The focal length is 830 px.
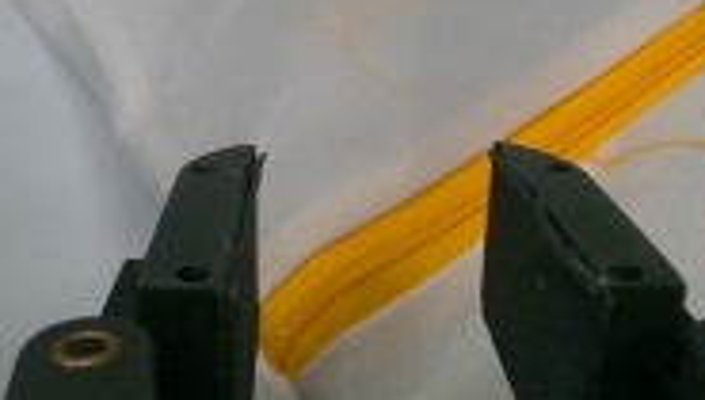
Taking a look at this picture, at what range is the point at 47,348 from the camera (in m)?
0.069

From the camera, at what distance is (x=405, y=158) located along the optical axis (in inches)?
7.23

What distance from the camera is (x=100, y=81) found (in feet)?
0.696

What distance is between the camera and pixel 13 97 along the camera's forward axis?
0.212 m

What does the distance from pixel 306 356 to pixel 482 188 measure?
0.171 feet

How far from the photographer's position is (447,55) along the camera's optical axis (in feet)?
0.668

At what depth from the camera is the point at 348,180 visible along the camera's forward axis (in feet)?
0.594

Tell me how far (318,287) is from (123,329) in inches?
3.71

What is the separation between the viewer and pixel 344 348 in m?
0.158

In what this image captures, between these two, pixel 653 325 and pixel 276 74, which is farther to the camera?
pixel 276 74

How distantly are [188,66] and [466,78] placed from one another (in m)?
0.070

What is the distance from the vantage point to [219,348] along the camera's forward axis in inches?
3.01

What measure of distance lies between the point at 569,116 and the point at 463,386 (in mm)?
70

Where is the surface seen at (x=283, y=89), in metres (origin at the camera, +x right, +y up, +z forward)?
(-0.017, 0.027, 0.202)

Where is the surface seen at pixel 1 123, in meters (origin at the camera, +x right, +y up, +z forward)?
(-0.091, 0.020, 0.207)

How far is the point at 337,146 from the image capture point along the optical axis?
7.41 inches

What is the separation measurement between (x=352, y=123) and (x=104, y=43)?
77 mm

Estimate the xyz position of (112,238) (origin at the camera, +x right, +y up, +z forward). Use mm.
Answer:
(-54, -8, 181)

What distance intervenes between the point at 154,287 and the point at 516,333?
0.143 feet

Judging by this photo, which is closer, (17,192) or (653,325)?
(653,325)
